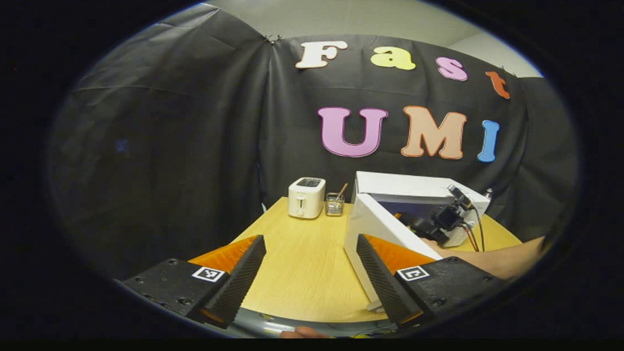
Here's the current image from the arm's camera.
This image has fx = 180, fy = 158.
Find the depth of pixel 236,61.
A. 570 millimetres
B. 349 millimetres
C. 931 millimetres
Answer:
A
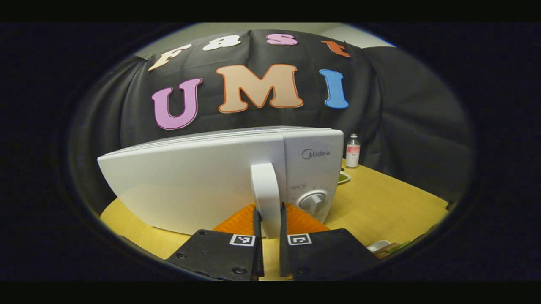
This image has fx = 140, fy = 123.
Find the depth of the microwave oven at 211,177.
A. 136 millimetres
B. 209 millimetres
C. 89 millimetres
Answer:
A
